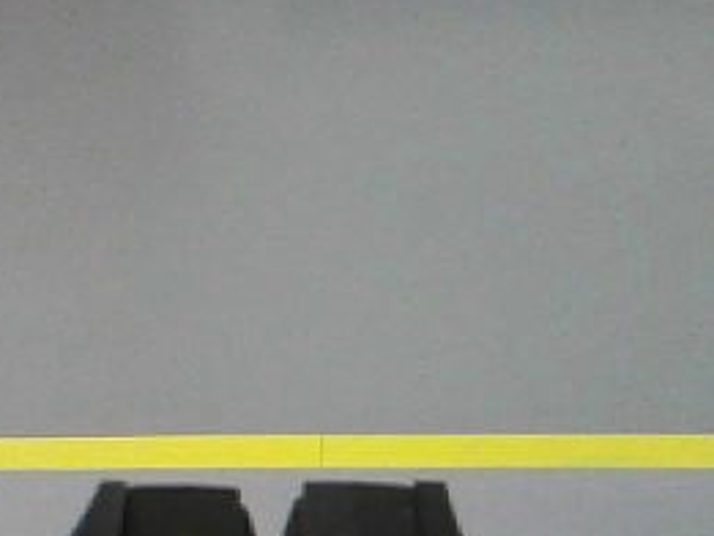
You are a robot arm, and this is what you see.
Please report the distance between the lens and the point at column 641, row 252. Approximately 176.5 centimetres
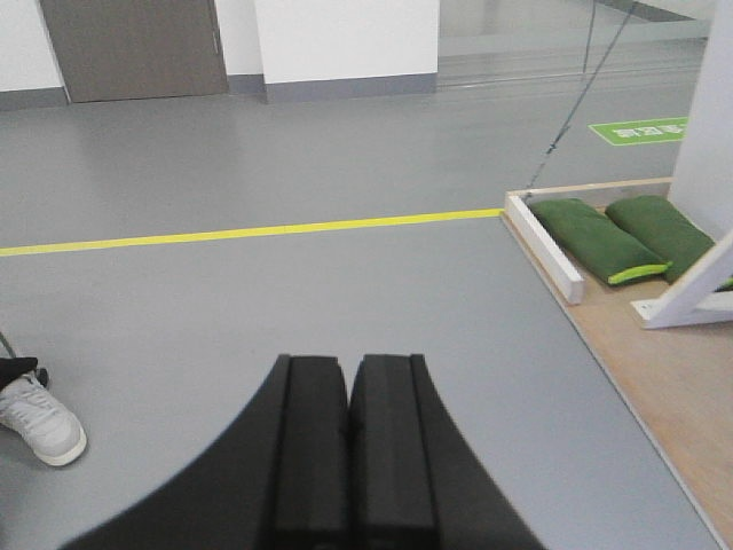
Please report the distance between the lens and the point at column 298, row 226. Approximately 196.3 centimetres
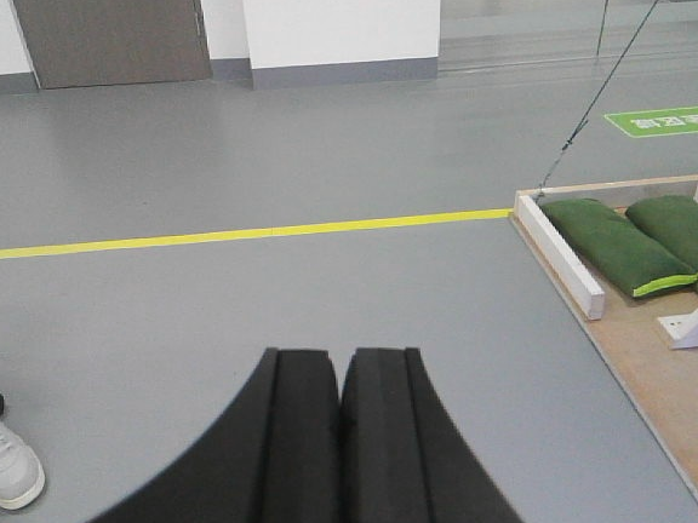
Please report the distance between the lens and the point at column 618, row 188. Approximately 182.6 centimetres
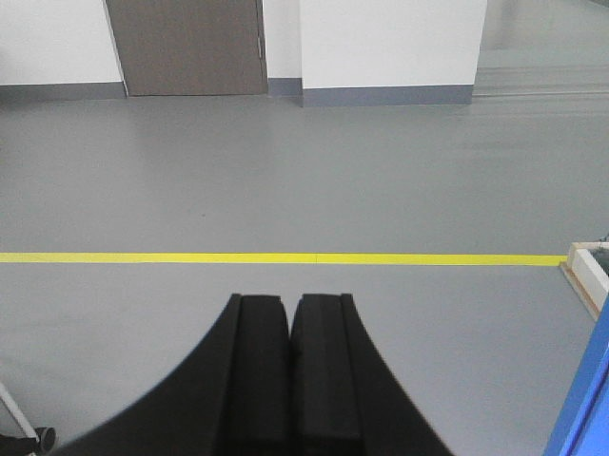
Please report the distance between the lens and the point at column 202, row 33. Approximately 279.3 centimetres
